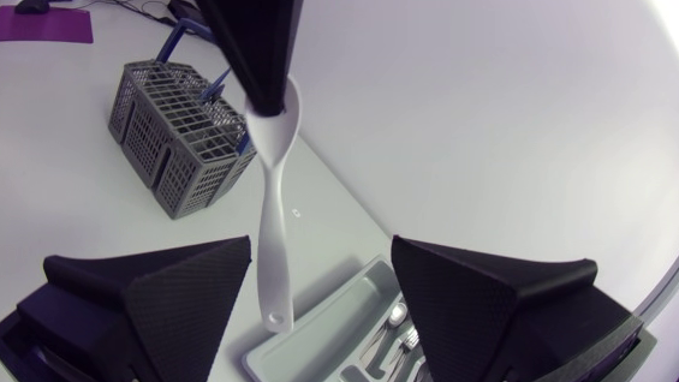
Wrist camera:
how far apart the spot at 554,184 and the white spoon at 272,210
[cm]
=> Approximately 73.1 cm.
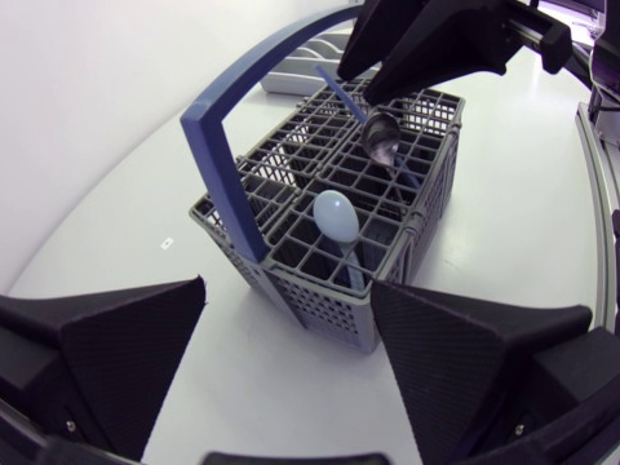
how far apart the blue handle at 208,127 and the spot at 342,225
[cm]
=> Approximately 7.6 cm.
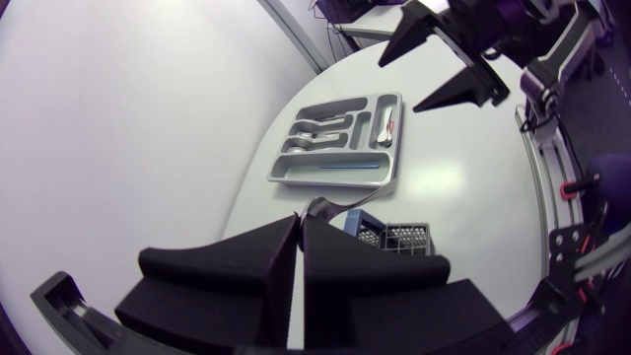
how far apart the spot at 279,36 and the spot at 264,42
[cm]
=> Approximately 14.8 cm.
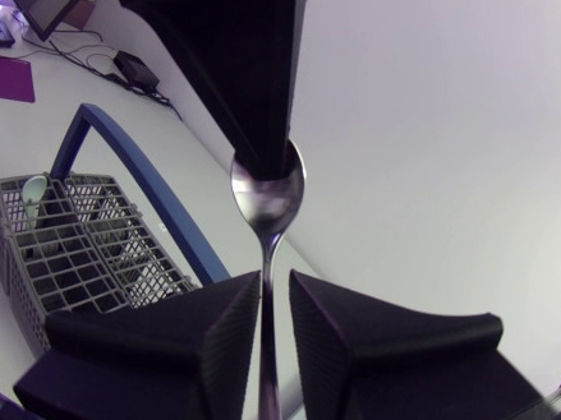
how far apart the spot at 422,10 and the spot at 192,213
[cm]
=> Approximately 80.8 cm.
